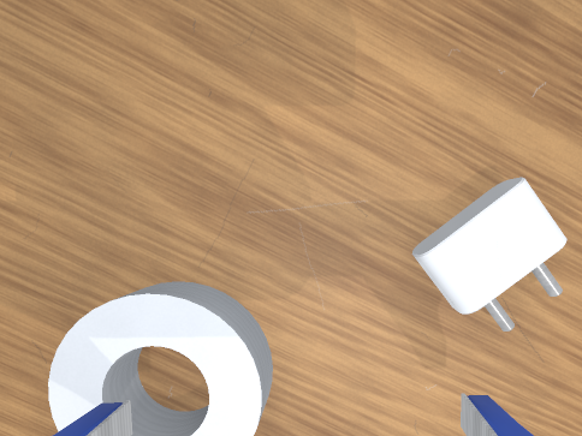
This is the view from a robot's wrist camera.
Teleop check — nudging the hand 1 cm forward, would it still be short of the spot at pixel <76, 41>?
yes

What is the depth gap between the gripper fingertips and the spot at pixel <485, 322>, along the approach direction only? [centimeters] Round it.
2 cm

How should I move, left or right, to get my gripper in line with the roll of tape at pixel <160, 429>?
left

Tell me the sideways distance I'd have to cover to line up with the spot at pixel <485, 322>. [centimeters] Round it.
6 cm right

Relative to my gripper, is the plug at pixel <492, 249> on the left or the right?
right

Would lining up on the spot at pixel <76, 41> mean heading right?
no

